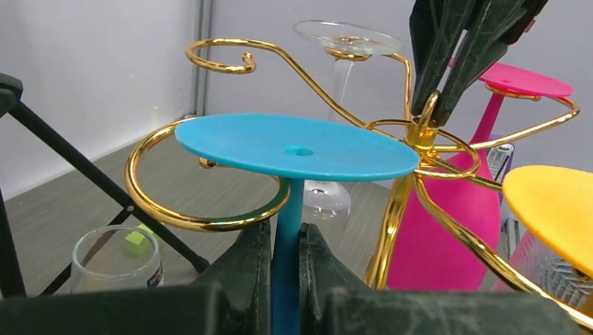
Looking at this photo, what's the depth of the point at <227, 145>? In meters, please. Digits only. 0.113
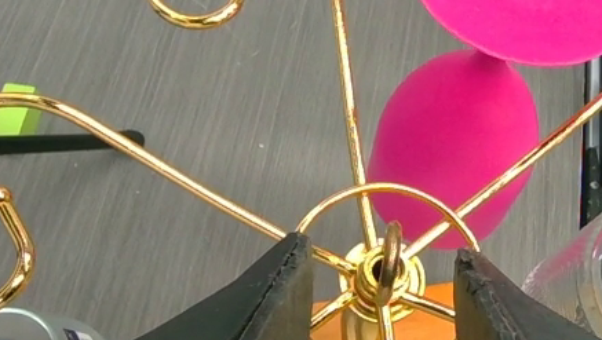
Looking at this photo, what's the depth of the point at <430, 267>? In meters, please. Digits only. 0.486
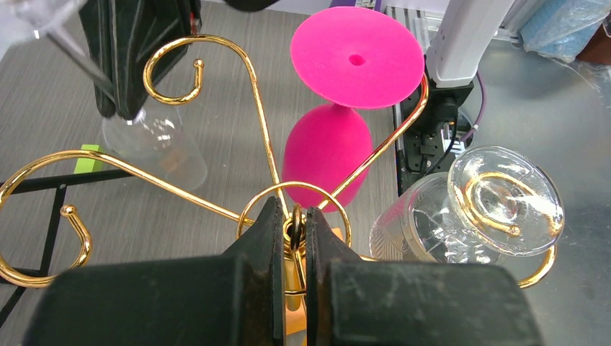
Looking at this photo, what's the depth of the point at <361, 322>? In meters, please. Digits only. 0.036
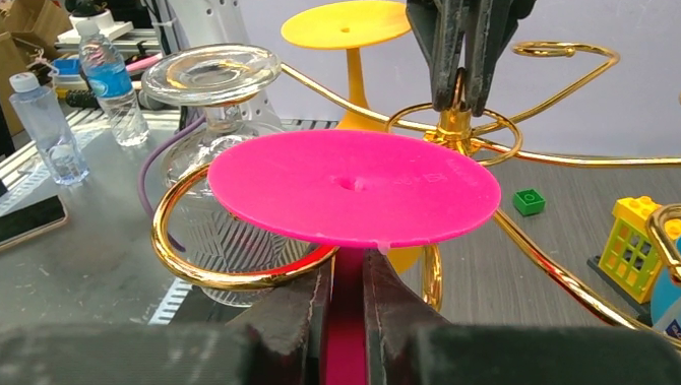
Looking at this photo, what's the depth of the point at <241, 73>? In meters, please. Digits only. 0.188
